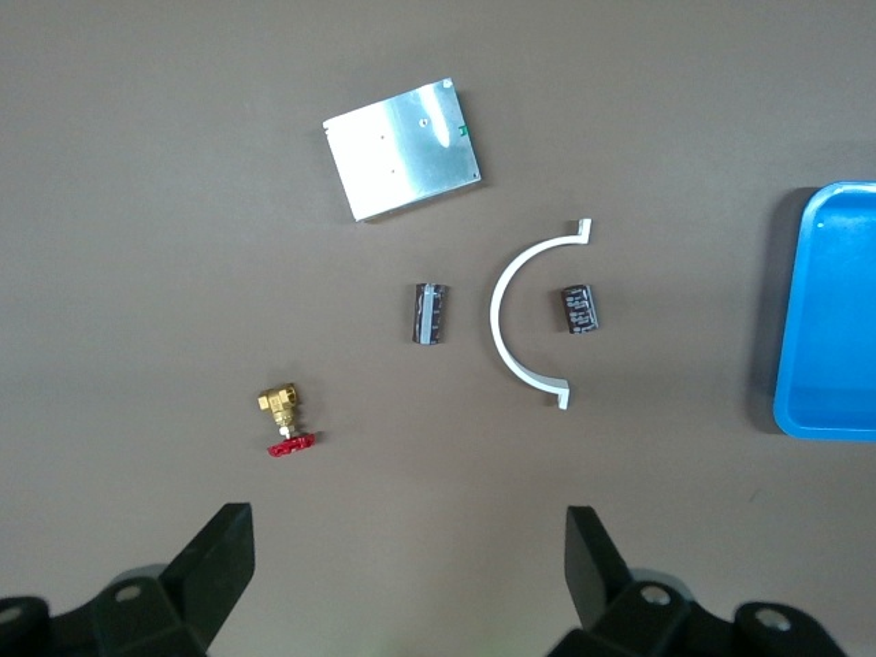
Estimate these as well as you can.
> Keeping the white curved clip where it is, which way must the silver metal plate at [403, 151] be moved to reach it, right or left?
Right.
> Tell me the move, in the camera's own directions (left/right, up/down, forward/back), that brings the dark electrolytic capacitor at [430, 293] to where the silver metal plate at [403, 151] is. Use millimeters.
26 mm left, 134 mm up, 37 mm back.
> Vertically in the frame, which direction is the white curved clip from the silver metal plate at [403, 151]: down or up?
Down.
